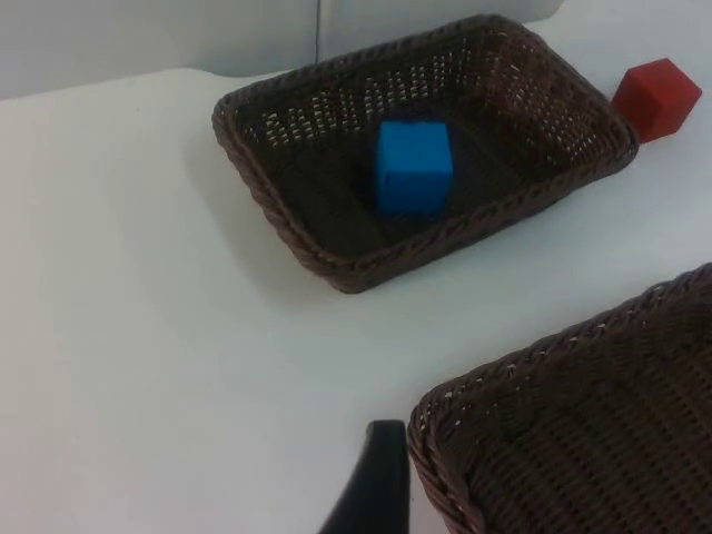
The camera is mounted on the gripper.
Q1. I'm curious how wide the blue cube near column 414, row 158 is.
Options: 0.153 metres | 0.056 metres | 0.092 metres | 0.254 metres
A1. 0.056 metres

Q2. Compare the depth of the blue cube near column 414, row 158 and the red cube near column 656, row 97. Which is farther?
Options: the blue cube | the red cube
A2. the red cube

